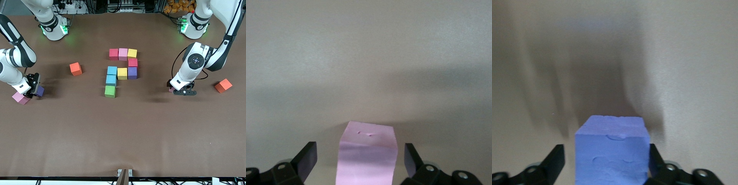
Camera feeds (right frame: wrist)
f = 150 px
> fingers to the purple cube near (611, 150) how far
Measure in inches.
The purple cube near (611, 150) lies roughly 2.2 in from the fingertips.
